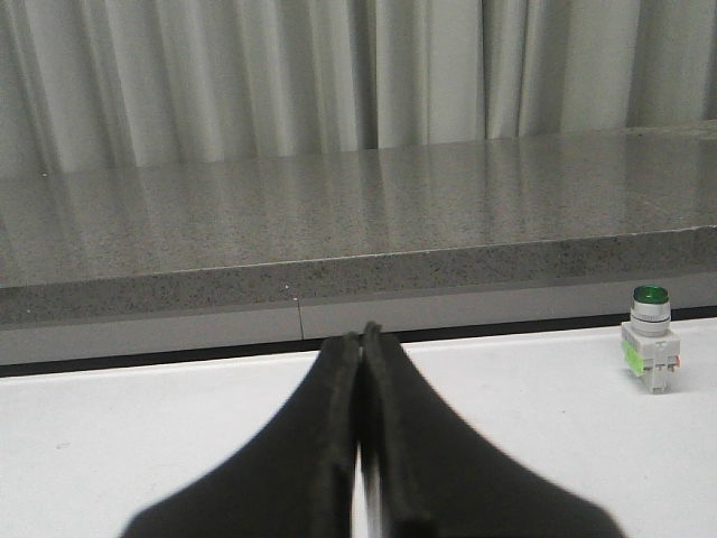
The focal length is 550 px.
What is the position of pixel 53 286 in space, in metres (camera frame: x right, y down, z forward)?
(-0.288, 0.040, 0.522)

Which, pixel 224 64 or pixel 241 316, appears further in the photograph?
pixel 224 64

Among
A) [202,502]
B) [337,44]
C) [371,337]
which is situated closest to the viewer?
[202,502]

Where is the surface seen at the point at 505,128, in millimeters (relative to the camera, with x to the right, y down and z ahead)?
(295, -233, 1110)

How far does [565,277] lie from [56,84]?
102.2 cm

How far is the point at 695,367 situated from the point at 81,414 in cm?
52.6

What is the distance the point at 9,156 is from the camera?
113.6 centimetres

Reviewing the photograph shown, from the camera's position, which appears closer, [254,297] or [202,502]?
[202,502]

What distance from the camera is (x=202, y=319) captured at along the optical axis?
544 mm

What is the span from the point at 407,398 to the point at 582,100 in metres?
1.20

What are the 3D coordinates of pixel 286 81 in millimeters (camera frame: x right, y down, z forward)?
(-143, -317, 1075)

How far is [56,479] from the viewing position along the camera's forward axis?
405mm

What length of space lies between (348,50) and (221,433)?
80.8cm

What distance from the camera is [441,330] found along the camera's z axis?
55.7 centimetres

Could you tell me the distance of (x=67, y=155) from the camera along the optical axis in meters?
1.13

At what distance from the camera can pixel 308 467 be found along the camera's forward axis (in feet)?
0.23

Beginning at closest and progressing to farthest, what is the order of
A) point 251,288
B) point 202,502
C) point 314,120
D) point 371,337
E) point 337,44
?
1. point 202,502
2. point 371,337
3. point 251,288
4. point 337,44
5. point 314,120

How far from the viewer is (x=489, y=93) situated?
1.10 m

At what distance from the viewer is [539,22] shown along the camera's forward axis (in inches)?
40.98

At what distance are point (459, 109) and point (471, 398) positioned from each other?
0.76m

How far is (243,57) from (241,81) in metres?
0.05

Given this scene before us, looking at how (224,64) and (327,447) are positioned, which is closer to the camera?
(327,447)

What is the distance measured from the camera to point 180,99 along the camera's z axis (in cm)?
111.9
